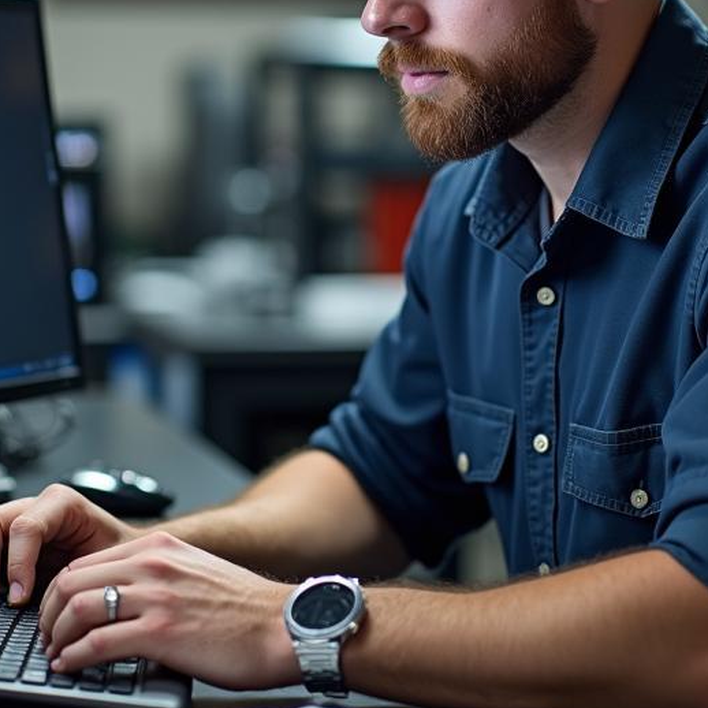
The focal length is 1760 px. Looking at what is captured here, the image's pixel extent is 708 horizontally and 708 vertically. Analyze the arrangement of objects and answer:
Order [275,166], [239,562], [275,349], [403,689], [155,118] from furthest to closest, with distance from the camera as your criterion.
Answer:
[155,118], [275,166], [275,349], [239,562], [403,689]

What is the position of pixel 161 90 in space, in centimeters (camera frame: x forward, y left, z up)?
(692, 76, 104)

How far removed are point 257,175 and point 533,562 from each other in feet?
12.3

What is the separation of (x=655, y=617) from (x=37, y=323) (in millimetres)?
781

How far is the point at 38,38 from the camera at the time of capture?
1.62 m

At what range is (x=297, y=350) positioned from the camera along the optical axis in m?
3.41

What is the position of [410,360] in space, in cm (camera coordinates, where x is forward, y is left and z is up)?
(163, -5, -1)

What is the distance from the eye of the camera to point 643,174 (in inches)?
52.5

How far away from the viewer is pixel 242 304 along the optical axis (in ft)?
12.5

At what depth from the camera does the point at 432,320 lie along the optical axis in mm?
1615

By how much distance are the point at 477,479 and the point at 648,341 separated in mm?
270

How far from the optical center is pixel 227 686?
1016mm

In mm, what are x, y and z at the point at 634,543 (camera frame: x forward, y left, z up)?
(1315, -208, -140)

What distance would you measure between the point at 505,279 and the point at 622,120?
19cm

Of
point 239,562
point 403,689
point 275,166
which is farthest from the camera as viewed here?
point 275,166

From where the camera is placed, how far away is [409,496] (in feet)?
5.22

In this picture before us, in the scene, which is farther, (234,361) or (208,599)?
(234,361)

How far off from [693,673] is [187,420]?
2638mm

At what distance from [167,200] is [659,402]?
5.76 metres

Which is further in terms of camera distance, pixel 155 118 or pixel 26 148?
pixel 155 118

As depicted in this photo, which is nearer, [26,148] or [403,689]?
[403,689]

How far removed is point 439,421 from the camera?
1.60 meters

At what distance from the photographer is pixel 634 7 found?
144cm
